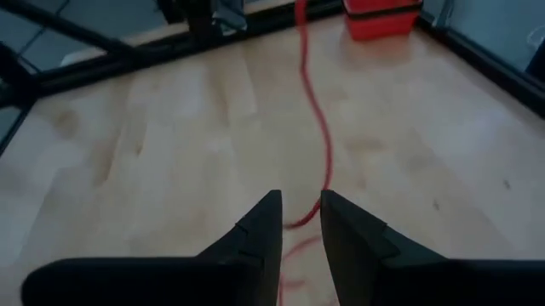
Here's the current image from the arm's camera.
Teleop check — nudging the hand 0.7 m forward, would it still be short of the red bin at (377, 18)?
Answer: no
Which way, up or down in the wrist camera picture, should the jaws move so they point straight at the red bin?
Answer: up
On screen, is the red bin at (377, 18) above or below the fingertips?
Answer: above
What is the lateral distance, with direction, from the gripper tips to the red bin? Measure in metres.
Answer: right: 0.149 m
